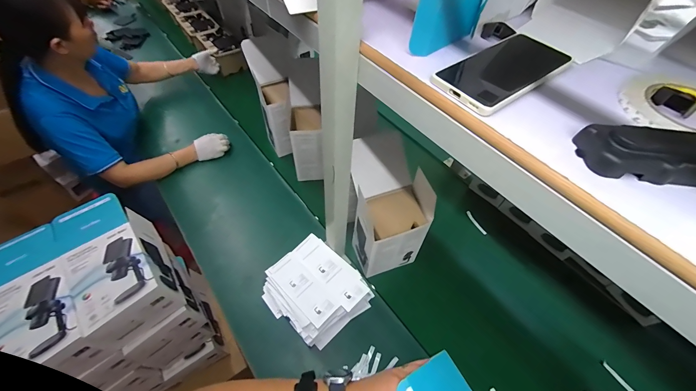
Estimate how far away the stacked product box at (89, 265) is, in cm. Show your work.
Edge pixels: (82, 205), (140, 333)
Actual size ≈ 34.6 cm
Apparent size = √((140 − 82)² + (333 − 205)²) = 141 px
Focal length ≈ 290 px
Depth = focal length × actual size / apparent size = 290 × 34.6 / 141 = 71.2 cm
